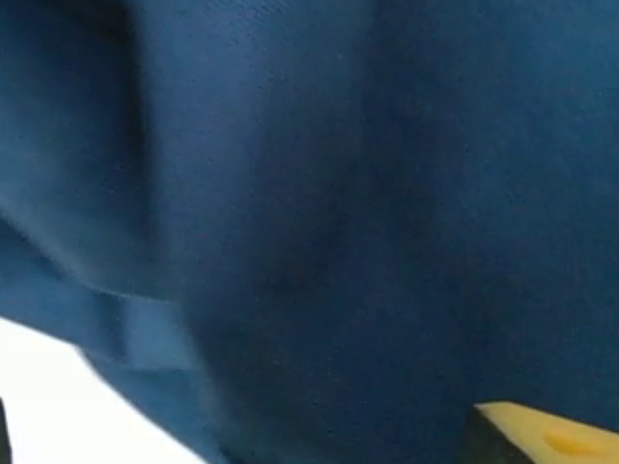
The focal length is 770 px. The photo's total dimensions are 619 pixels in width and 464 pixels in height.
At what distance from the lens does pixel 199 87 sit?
9.8 cm

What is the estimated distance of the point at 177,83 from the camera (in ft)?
0.321

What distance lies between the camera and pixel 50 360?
22.7 centimetres

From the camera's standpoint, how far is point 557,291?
143mm

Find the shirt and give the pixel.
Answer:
(386, 85)

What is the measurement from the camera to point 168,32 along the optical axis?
9.5cm

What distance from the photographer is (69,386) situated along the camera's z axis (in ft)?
0.738

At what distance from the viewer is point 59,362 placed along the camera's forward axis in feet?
0.742

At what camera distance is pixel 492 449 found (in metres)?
0.089
